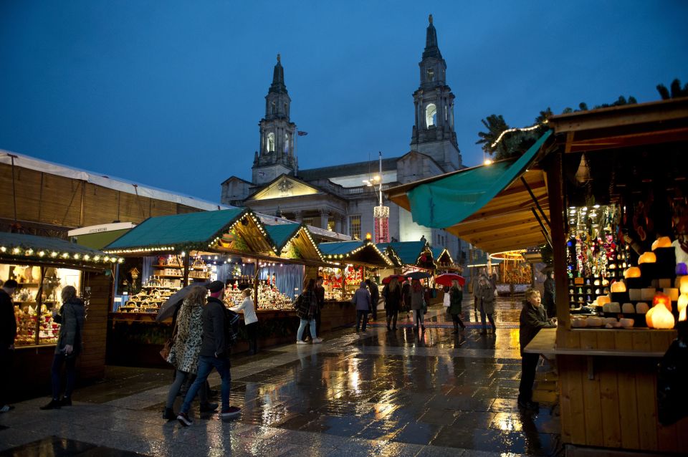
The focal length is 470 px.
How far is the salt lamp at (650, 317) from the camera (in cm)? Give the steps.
Opposite edges: (653, 307), (648, 327)
True size ≈ 19.2 cm
Size in pixels = √((653 - 648)² + (327 - 307)²) = 21 px
Distance from the camera = focal length · true size / size in pixels = 470 · 19.2 / 21 = 429.7 cm
